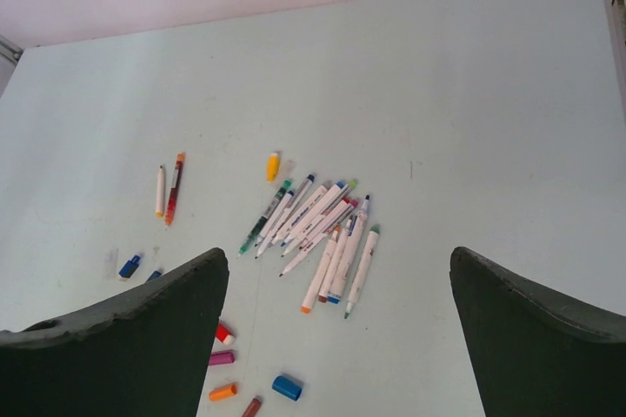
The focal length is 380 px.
- Give the distance from the end effector fingertips to the orange cap located at <224, 391>.
- 36.5 cm away.
- What's the horizontal offset of the magenta cap located at <220, 358> from the tool tip in this view?
- Probably 14.2 cm left.
- What's the range from the camera to the magenta cap located at <220, 358>?
- Estimated at 44.5 cm.
